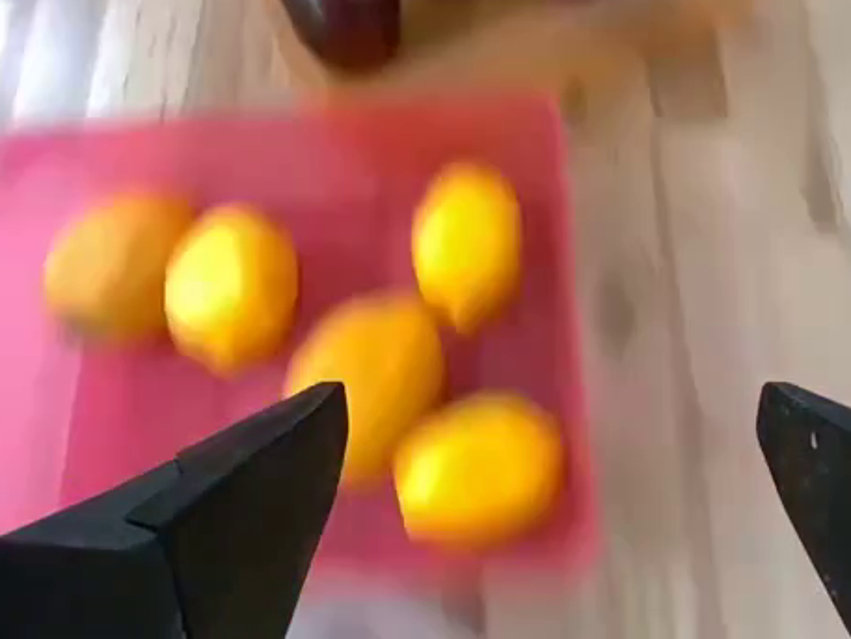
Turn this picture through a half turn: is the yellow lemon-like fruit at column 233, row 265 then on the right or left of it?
right
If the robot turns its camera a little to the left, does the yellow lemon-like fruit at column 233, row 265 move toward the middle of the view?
yes
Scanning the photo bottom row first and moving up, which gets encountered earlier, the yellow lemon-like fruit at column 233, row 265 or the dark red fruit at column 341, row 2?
the yellow lemon-like fruit
